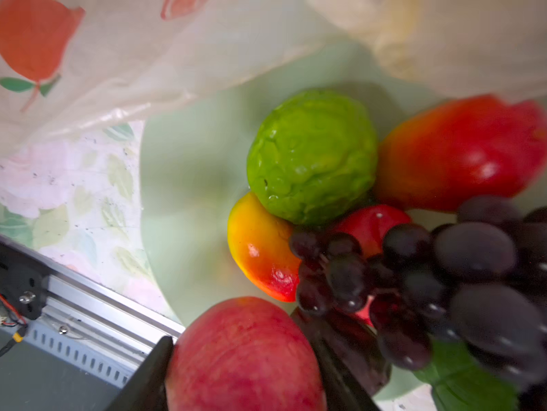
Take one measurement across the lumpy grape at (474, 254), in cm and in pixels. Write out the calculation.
Actual size ≈ 1.8 cm
Edges: (472, 221), (477, 280)
Size in the image = √((477 - 472)² + (280 - 221)²) = 59 px
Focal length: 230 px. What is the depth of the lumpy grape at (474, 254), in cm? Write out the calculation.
Depth = focal length × actual size / size in the image = 230 × 1.8 / 59 = 7.0 cm
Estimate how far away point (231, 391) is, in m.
0.067
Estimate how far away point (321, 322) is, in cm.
12.8
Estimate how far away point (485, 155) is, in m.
0.091
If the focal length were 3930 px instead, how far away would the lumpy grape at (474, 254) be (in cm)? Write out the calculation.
Depth = focal length × actual size / size in the image = 3930 × 1.8 / 59 = 119.9 cm
